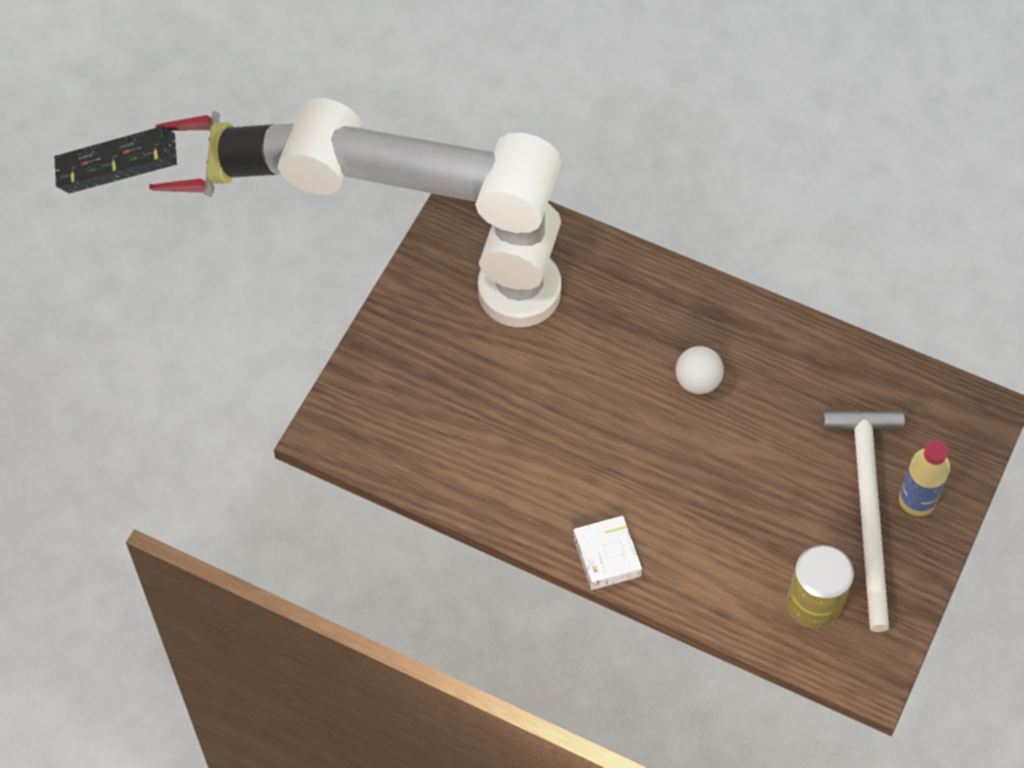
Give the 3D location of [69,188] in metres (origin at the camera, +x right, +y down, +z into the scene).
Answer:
(-0.640, -0.283, 3.079)

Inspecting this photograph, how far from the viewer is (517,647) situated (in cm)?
366.1

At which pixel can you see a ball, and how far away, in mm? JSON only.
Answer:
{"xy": [699, 370], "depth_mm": 2939}

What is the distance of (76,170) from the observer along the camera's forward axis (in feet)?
10.035

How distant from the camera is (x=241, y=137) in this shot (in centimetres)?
294.2

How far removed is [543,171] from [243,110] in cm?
154.4

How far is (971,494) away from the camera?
291.8cm

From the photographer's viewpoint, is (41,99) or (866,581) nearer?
(866,581)

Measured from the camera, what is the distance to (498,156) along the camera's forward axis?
2.811 m

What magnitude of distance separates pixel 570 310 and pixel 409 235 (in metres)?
0.267

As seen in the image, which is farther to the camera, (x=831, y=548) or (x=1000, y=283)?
(x=1000, y=283)

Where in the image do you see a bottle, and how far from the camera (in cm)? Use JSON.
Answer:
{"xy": [925, 479], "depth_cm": 281.1}

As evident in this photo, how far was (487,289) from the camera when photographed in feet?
9.950

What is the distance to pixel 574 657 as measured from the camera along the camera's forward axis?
365.2cm

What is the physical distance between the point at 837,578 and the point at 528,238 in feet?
2.022

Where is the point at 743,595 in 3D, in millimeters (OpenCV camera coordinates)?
(309, 283, 2843)

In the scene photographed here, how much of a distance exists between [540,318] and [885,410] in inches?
19.79

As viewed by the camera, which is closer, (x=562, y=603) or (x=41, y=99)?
(x=562, y=603)

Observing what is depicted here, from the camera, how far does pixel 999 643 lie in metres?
3.668
